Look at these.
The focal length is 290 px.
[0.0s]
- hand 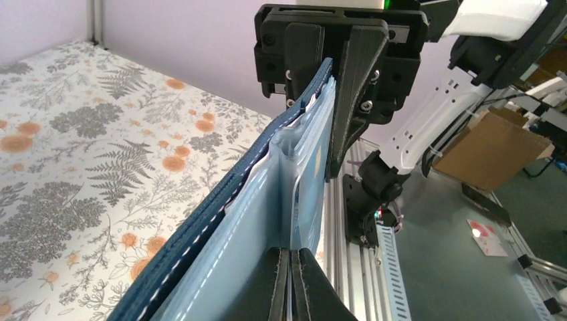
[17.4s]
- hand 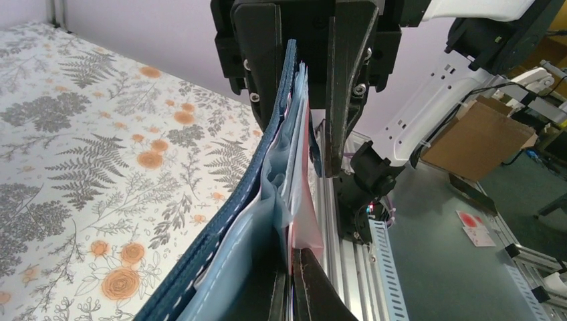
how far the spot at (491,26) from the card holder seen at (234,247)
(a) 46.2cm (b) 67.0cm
a

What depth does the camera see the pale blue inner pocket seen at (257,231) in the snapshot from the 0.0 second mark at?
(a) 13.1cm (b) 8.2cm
b

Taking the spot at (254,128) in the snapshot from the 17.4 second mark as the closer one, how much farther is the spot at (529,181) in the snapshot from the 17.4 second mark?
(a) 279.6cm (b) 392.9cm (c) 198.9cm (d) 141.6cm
a

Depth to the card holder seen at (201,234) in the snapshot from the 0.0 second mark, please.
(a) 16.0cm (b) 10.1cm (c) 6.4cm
c

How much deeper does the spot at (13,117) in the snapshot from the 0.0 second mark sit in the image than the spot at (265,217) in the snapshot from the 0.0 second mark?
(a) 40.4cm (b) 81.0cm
a

